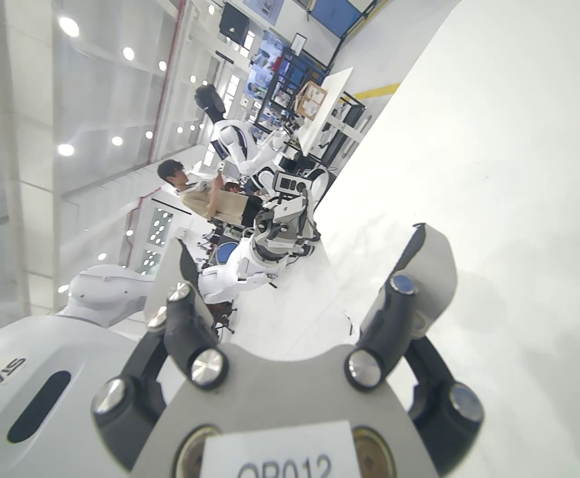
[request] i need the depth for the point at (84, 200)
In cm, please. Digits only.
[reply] 362.7
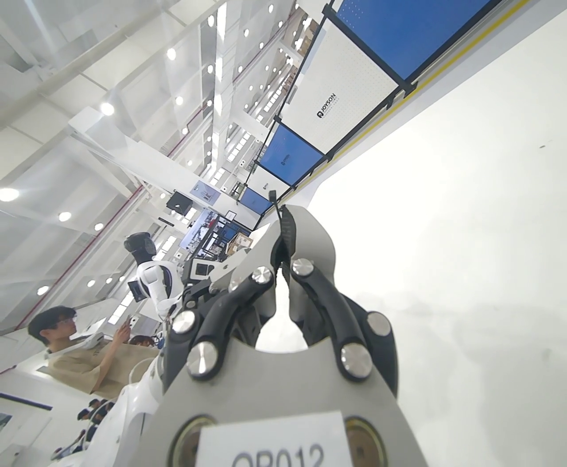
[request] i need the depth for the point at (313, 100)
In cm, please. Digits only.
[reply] 255.0
